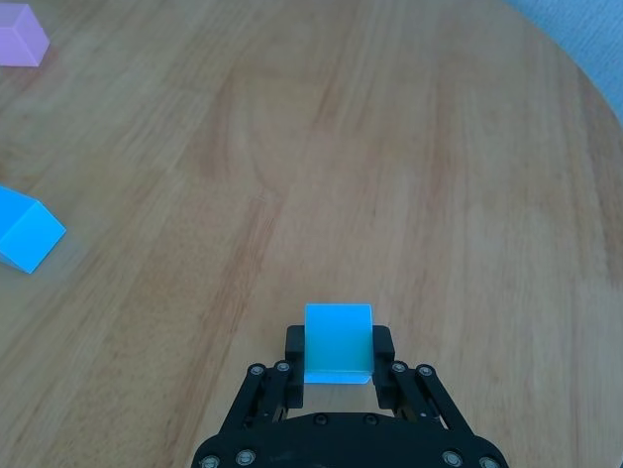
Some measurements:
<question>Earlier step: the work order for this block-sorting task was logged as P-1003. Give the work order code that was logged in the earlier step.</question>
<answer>P-1003</answer>
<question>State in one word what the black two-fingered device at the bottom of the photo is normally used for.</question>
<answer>Gripping</answer>
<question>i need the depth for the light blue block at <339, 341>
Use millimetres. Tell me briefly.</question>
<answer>Maybe 166 millimeters.</answer>
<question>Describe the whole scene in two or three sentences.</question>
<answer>A black gripper holds a bright blue block above or on a wooden surface with a curved edge. Another blue block sits at the left edge of the view, and a purple block is in the upper left corner. A textured blue area is visible beyond the surface at the upper right.</answer>
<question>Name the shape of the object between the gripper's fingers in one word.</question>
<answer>Cube</answer>
